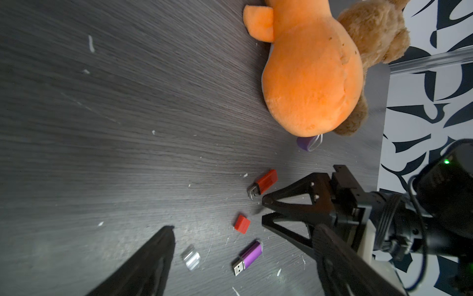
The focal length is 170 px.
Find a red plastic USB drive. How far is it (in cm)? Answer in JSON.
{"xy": [263, 184], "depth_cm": 21.7}
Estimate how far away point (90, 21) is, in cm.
11.1
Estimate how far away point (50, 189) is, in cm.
10.3
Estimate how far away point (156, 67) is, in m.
0.14
